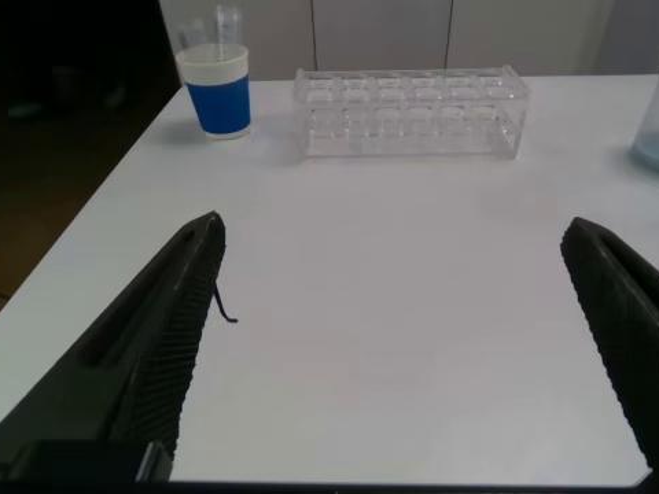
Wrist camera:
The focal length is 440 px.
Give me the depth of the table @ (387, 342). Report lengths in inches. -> 11.8
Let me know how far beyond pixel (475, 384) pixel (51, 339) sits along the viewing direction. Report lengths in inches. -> 1.8
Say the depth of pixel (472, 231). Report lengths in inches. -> 15.0
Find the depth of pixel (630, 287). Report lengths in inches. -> 3.5
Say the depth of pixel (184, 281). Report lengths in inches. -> 3.8
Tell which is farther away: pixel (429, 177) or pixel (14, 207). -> pixel (14, 207)
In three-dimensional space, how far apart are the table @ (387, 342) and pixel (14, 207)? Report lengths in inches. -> 78.4
